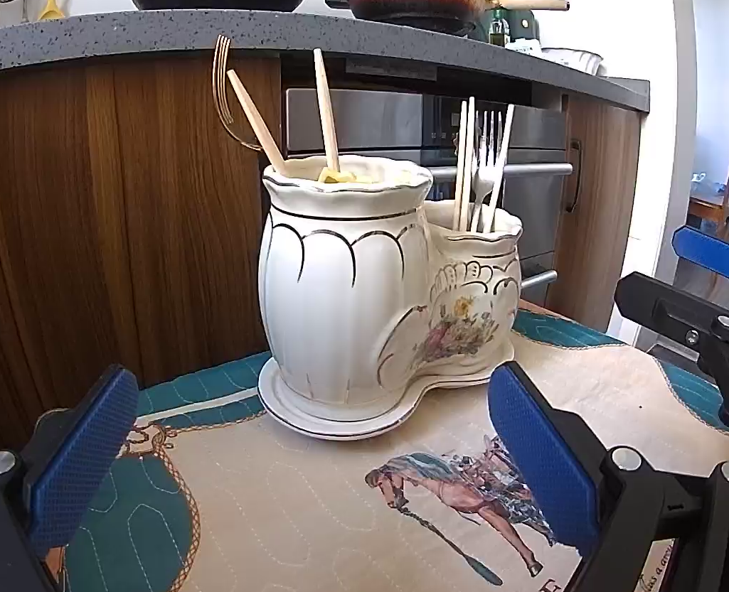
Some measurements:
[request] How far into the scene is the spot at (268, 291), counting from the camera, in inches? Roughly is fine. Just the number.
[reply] 8
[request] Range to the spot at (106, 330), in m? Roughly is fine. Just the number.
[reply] 0.43
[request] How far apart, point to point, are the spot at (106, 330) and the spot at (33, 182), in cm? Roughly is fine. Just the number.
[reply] 19
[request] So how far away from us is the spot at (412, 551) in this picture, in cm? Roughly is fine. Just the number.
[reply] 18
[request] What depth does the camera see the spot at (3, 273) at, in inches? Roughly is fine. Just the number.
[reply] 13
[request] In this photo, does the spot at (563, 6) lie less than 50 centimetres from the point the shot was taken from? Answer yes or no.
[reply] No.
